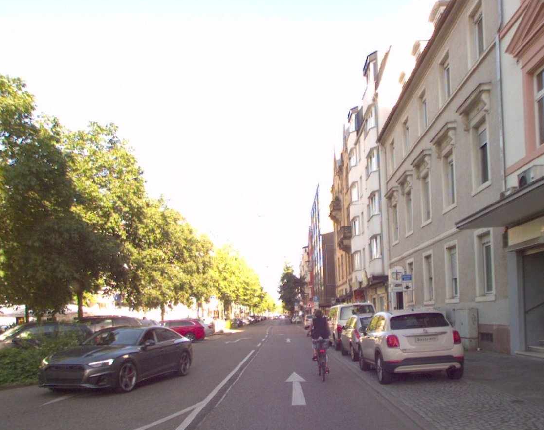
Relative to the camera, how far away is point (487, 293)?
15.2 meters

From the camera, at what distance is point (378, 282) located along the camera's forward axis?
31.1 meters

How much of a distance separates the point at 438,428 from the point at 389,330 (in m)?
4.16

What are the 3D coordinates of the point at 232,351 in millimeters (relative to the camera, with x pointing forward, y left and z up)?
(20031, 1718, -5845)

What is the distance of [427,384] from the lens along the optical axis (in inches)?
350

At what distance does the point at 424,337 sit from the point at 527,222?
4.77 meters

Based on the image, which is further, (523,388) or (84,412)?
(523,388)

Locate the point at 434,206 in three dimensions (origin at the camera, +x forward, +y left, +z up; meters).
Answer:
(20.27, -6.85, 0.27)

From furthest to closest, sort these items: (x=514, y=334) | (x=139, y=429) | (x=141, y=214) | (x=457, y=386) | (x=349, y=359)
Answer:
(x=141, y=214)
(x=349, y=359)
(x=514, y=334)
(x=457, y=386)
(x=139, y=429)

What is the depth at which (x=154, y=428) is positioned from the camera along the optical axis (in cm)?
606

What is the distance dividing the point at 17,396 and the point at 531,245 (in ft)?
40.9

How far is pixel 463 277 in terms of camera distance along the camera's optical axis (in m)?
16.8

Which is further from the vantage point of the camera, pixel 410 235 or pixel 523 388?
pixel 410 235

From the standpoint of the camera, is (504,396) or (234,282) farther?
(234,282)

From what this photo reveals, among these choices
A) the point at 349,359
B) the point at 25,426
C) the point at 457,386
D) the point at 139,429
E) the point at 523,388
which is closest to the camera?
the point at 139,429

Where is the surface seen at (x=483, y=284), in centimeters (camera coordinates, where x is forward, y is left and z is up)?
(1542, -700, -227)

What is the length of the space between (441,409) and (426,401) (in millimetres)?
703

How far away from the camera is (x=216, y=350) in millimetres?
20737

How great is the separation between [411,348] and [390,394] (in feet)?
4.27

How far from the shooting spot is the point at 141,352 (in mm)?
10151

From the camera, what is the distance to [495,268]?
14247 mm

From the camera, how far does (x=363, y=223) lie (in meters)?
37.4

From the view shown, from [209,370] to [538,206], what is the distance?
929 centimetres
